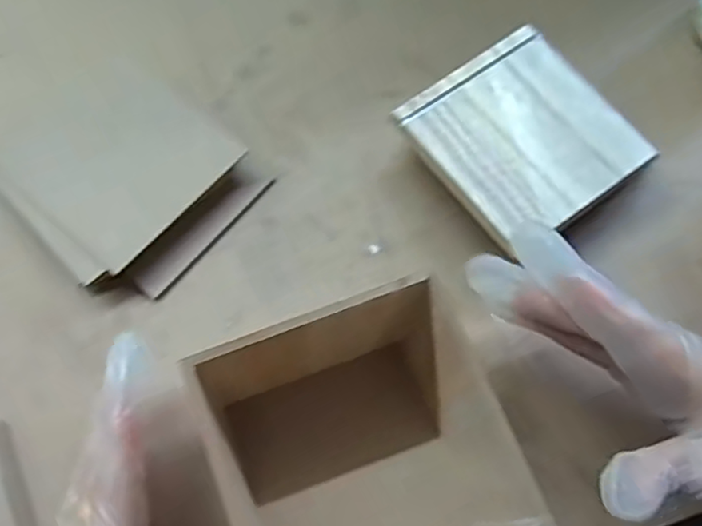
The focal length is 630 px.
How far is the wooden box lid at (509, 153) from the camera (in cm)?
35.5
